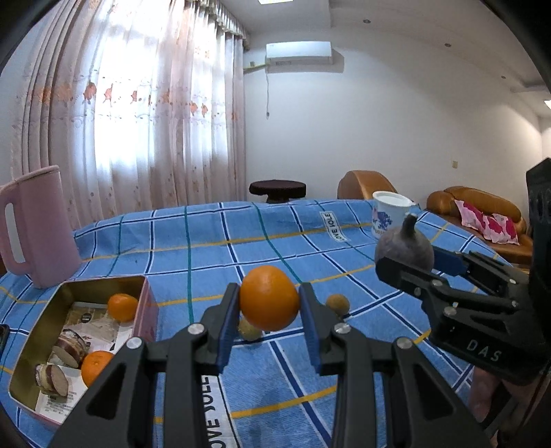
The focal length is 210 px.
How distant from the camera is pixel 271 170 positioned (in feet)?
8.32

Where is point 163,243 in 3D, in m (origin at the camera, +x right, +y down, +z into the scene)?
(-0.211, 0.016, 0.381)

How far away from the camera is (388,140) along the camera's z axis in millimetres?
2070

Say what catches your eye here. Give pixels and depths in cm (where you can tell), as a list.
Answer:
- open tin box (144,303): 18.7 cm
- small yellowish-brown fruit (248,330)
- pink jug (38,227)
- tabletop (213,254): 36.7 cm
- orange (270,297): 10.5 cm

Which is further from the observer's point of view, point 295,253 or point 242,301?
point 295,253

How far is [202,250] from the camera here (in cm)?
37.9

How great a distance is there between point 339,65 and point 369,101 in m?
0.58

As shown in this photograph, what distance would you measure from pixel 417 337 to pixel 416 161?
8.987ft

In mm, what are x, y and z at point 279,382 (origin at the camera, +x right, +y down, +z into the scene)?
(9, 127, 151)

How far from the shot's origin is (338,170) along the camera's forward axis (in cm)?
236.0

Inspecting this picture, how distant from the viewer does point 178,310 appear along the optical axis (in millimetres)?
232

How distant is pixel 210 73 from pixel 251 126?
37.38 inches

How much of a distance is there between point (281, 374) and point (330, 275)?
0.595 ft

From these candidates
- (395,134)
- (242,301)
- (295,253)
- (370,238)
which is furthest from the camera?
(395,134)

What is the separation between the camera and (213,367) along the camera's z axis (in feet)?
0.21

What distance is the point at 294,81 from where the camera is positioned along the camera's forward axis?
81.07 inches

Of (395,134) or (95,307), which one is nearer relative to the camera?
(95,307)

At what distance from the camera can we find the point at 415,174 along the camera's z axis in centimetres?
211.9
